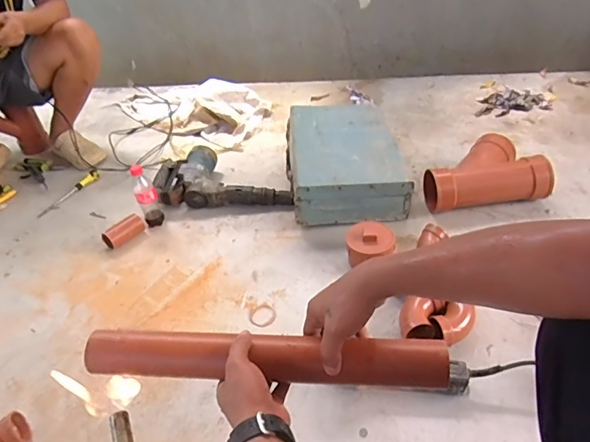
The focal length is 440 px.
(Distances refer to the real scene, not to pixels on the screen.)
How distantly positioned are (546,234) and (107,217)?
3.872ft

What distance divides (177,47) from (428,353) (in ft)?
6.390

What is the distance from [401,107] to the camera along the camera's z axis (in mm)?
1577

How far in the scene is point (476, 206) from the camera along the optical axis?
43.16 inches

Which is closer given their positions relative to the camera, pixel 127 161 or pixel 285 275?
pixel 285 275

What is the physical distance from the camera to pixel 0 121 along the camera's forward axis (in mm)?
1524

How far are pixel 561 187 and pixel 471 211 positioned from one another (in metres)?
0.246

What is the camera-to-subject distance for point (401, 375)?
1.667 feet

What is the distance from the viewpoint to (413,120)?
4.921ft

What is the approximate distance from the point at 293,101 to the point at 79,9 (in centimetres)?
116.6

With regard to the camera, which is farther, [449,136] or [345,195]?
[449,136]

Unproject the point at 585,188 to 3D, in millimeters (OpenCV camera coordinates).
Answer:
(719, -80, 1098)

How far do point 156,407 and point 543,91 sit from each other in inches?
57.14

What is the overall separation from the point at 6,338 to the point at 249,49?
1556 millimetres

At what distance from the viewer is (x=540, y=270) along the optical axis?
0.379 meters

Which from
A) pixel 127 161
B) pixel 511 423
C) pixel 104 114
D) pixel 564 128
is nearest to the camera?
pixel 511 423

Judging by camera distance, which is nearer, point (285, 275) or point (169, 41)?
point (285, 275)

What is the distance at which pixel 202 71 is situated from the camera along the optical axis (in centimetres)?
210.2

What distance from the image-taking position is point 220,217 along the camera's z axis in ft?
4.032

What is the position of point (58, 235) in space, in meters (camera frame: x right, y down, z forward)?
(-0.659, 0.040, 1.236)

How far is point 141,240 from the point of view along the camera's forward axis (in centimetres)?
120.0

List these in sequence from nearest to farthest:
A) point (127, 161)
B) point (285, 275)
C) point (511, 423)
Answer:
point (511, 423), point (285, 275), point (127, 161)

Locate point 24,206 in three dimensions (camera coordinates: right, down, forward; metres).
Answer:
(-0.827, -0.046, 1.357)
